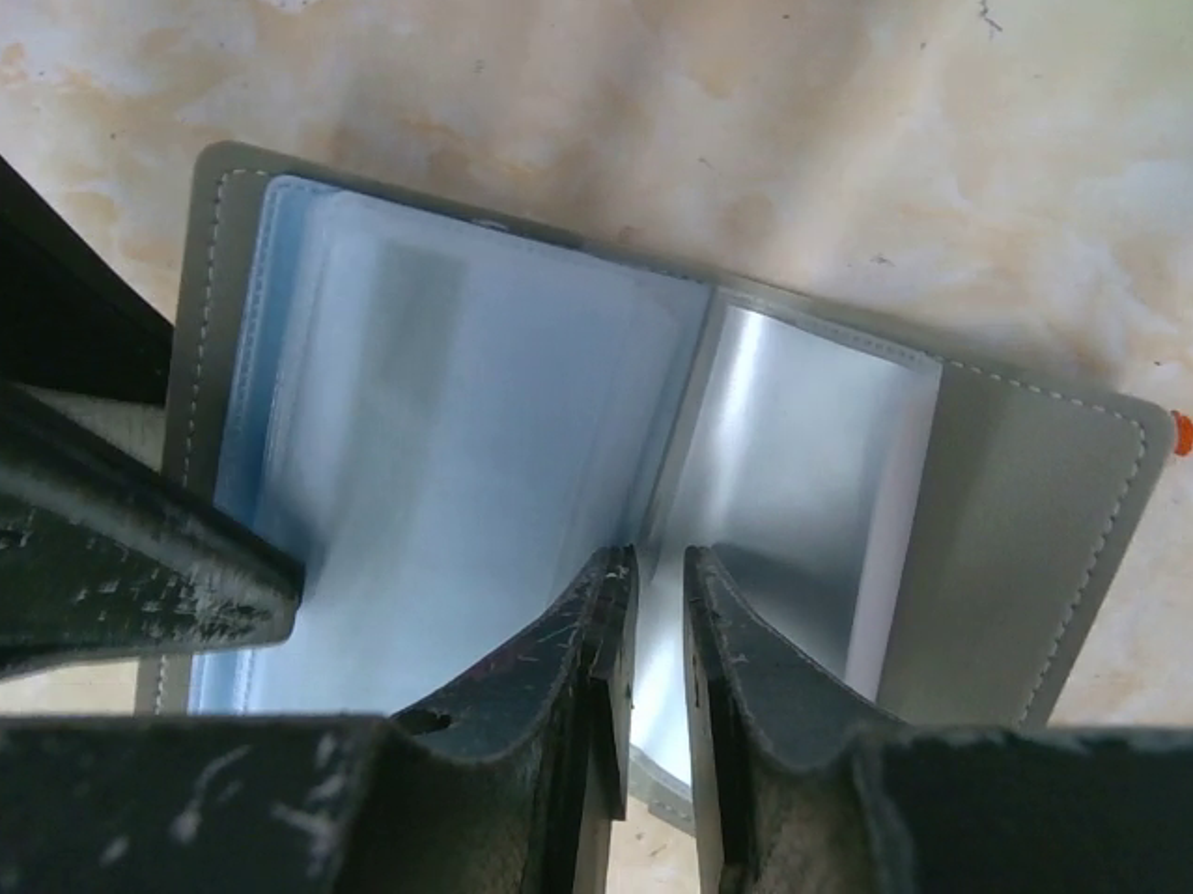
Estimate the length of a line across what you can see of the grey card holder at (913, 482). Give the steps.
Actual size ≈ 15.3 cm
Edge pixels: (167, 422), (1094, 613)
Apparent size = √((1094 - 167)² + (613 - 422)²) = 946 px
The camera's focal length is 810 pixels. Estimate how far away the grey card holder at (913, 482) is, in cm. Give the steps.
Distance = focal length · actual size / apparent size = 810 · 15.3 / 946 = 13.1 cm
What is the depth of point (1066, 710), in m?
0.143
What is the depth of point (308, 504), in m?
0.130
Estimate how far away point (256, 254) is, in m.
0.118
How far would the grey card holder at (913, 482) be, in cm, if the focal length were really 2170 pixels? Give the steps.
Distance = focal length · actual size / apparent size = 2170 · 15.3 / 946 = 35.1 cm
